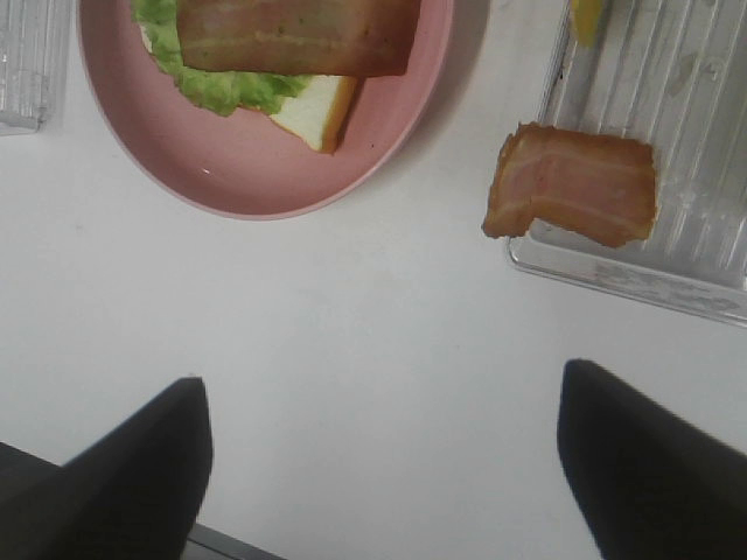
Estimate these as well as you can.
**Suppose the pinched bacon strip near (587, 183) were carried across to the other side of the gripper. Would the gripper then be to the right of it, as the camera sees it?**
Yes

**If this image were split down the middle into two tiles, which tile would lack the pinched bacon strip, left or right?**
Left

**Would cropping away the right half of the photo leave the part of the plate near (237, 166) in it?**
Yes

